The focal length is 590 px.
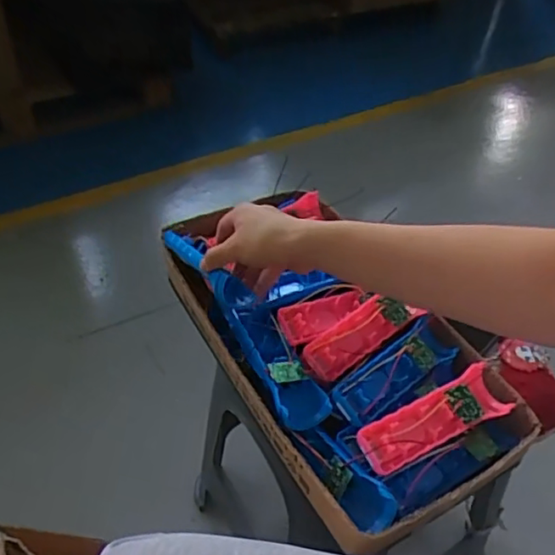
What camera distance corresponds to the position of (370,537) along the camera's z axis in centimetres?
46.3

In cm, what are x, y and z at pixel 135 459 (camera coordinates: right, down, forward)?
(-33.2, 42.5, 137.7)

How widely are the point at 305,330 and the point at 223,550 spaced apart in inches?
9.22

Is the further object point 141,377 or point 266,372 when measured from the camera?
point 141,377

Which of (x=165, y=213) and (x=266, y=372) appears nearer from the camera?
(x=266, y=372)

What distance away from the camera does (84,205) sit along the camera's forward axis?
6.237 ft

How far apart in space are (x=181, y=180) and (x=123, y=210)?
0.219m

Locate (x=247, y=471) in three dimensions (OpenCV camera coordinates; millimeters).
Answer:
(-58, 372, 1131)

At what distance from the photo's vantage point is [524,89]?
7.507 ft

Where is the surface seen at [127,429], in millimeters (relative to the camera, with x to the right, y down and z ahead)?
(-351, 357, 1381)

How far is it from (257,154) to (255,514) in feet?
4.335

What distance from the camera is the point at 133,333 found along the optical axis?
1.379 metres

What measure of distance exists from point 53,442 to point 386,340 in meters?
1.039

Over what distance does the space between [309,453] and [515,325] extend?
8.41 inches

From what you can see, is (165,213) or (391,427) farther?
(165,213)

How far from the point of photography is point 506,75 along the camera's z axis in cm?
232.2

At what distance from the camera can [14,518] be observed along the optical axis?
130.8cm

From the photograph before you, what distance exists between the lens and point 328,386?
566 millimetres

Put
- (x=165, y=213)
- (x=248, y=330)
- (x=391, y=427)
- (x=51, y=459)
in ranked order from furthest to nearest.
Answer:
(x=165, y=213), (x=51, y=459), (x=248, y=330), (x=391, y=427)

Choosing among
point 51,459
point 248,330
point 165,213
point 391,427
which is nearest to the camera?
point 391,427

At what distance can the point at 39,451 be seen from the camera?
1354mm

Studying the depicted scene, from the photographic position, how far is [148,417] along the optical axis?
137.9 cm

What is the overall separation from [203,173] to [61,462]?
3.482ft
